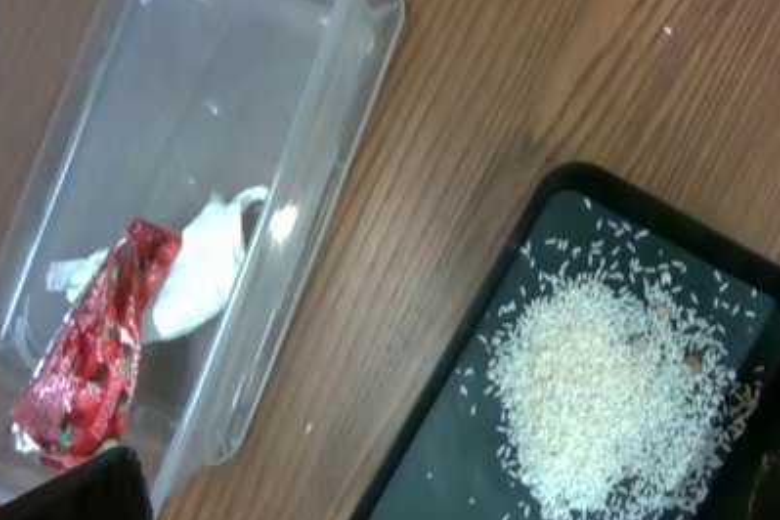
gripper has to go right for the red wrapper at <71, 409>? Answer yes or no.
No.
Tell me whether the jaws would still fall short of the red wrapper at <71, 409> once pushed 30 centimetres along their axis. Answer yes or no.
No.
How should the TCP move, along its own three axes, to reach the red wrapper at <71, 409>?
Left by 19.6 centimetres, down by 13.9 centimetres and forward by 18.9 centimetres.
